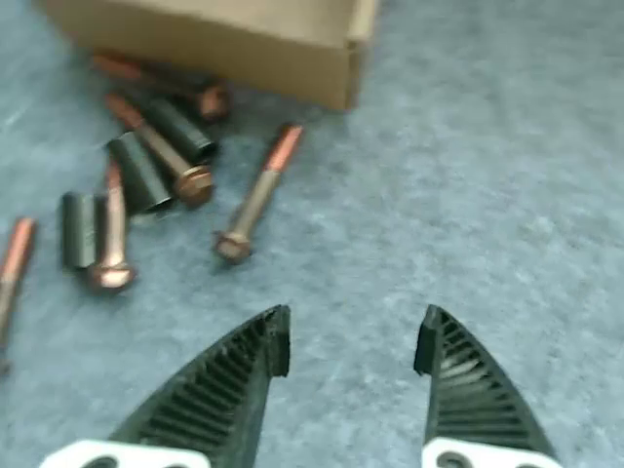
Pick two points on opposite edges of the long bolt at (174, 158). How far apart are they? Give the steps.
Physical size ~ 6.1 cm
Opposite edges: (133, 106), (207, 200)
Size in pixels = sqrt((207 - 133)**2 + (200 - 106)**2) = 120 px
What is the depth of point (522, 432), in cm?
8.2
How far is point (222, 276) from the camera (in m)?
0.204
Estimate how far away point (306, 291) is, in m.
0.203
